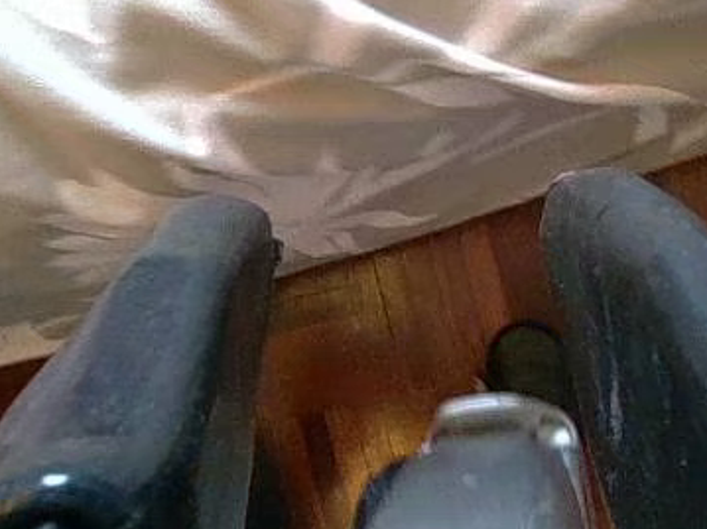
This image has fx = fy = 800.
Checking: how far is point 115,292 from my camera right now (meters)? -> 0.072
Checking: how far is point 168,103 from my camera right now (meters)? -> 0.262
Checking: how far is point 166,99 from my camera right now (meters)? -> 0.261
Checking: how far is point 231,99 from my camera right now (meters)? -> 0.258
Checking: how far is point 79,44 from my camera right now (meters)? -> 0.258
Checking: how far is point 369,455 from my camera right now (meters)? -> 0.732
